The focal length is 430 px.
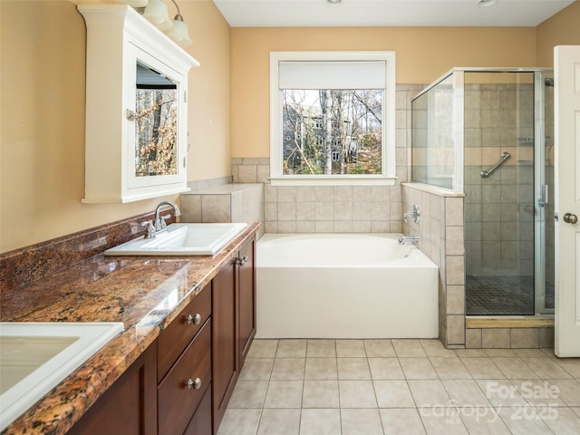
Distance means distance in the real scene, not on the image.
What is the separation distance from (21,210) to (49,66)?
51 cm

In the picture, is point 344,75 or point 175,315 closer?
point 175,315

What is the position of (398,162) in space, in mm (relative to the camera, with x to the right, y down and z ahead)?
(1059, -536, 4180)

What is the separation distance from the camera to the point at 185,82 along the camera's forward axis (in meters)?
2.33

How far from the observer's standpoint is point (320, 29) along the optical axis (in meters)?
4.14

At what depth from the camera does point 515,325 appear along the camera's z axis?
281 cm

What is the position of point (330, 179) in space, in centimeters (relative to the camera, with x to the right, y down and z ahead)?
(40, -37, 425)

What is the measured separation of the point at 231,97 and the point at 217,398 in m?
3.18

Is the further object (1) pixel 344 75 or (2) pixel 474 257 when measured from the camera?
(1) pixel 344 75

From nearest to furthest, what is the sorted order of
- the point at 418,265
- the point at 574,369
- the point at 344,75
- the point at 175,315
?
the point at 175,315 < the point at 574,369 < the point at 418,265 < the point at 344,75

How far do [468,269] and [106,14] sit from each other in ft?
8.89

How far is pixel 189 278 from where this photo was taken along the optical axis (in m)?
1.34

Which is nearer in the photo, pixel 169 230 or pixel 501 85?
pixel 169 230

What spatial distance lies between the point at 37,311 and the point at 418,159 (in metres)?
3.50

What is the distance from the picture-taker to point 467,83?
2.91m

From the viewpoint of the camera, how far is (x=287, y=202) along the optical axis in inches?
167

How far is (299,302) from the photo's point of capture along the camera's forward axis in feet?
9.91

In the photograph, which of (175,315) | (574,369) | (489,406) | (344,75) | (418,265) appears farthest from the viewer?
(344,75)

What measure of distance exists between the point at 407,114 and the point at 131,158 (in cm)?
310

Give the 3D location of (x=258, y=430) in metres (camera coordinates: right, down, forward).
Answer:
(-0.14, 0.97, 1.95)

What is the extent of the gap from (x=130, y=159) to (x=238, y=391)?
53.5 inches

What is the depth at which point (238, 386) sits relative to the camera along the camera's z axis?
7.72 feet

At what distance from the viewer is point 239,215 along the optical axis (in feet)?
9.75
